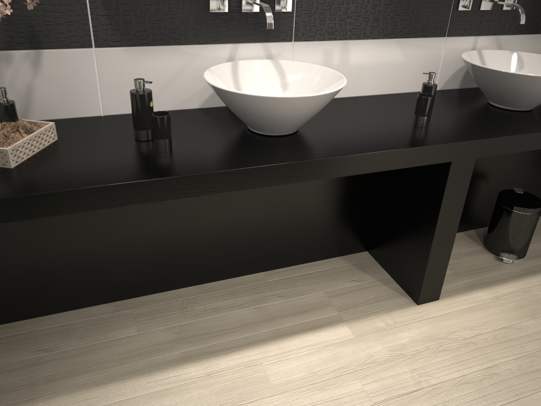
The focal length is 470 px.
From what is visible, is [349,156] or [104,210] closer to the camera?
[349,156]

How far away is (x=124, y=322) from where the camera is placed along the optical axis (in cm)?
208

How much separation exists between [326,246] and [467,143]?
943 mm

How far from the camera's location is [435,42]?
7.89 ft

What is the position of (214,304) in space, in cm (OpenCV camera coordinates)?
(-27, 55, 221)

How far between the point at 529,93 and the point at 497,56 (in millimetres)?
454

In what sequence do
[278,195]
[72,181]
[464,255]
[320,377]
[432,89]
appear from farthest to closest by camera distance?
1. [464,255]
2. [278,195]
3. [432,89]
4. [320,377]
5. [72,181]

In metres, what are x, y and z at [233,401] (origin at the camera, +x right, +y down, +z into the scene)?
(-0.14, 0.80, 1.75)

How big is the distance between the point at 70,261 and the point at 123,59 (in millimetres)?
892

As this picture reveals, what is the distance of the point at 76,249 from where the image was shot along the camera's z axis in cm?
201

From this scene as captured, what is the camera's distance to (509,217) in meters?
2.52

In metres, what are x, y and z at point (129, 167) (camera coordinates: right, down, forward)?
(-0.46, -0.07, 1.54)

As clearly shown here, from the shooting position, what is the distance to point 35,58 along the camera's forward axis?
1795mm

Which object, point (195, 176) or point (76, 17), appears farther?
point (76, 17)

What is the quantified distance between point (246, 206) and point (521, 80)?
4.43 feet

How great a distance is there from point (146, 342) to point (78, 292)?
0.40 metres

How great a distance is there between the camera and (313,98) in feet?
5.37

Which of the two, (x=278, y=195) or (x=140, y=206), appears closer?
(x=140, y=206)

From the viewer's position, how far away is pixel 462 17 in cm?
239

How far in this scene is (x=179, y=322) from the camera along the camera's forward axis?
6.88 ft

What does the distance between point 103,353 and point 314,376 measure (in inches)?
34.0

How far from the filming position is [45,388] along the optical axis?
5.79 ft

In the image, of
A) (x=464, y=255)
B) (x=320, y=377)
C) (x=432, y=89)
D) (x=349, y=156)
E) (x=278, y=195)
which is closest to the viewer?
(x=349, y=156)
